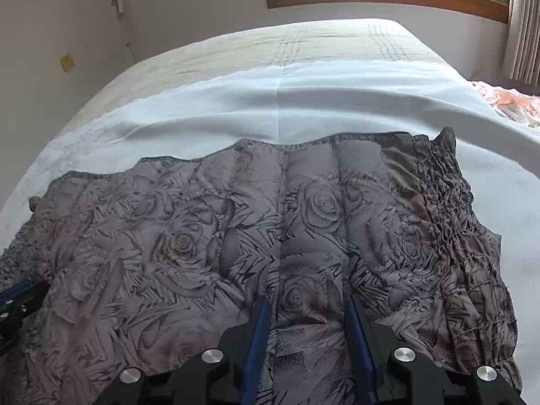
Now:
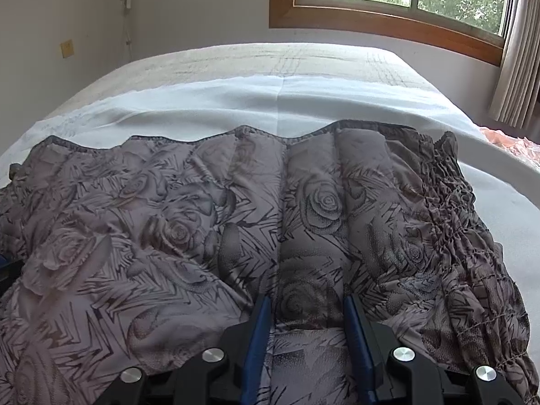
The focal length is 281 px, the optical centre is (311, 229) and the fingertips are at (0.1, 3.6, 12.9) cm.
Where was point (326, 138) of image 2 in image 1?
[325, 148]
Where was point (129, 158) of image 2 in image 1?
[139, 180]
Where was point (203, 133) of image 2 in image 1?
[207, 144]
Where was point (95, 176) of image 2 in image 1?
[109, 200]
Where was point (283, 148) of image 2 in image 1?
[281, 155]
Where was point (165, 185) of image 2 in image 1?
[172, 203]
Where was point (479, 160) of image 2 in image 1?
[484, 139]
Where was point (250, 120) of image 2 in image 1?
[252, 122]
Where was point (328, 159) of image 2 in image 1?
[327, 168]
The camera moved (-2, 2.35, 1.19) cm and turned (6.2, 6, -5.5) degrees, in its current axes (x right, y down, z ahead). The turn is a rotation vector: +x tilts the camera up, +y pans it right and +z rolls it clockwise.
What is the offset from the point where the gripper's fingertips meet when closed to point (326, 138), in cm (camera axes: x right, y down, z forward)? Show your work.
Same point in image 1: (325, 148)
Lens distortion: small
Corrected for the turn = (325, 148) rotated by (-6.2, -6, 5.5) degrees = (302, 180)
Disparity in y = 180 − 138 = 42 px
Pixels from centre = 180 − 229 = -49 px
Depth = (focal length × move down − pixels from centre × move ahead) / disparity = (281 × 2.35 − (-49) × 1.19) / 42 = (660.35 − (-58.31)) / 42 = 718.66 / 42 = 17.1 cm
Right of the camera ≈ 1.0 cm
Down from the camera ≈ -5.8 cm
Offset = (right, down, depth) − fingertips = (1.0, -5.8, 17.1) − (0.1, 3.6, 12.9) = (0.9, -9.4, 4.2) cm
Between the fingers? no
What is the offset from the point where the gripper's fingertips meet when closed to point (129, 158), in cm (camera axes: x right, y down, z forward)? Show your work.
Same point in image 1: (139, 180)
Lens distortion: too large to triangulate
Depth ≈ 17.1 cm
Right of the camera ≈ -13.5 cm
Down from the camera ≈ -5.2 cm
Offset = (right, down, depth) − fingertips = (-13.5, -5.2, 17.1) − (0.1, 3.6, 12.9) = (-13.6, -8.8, 4.2) cm
Between the fingers? no
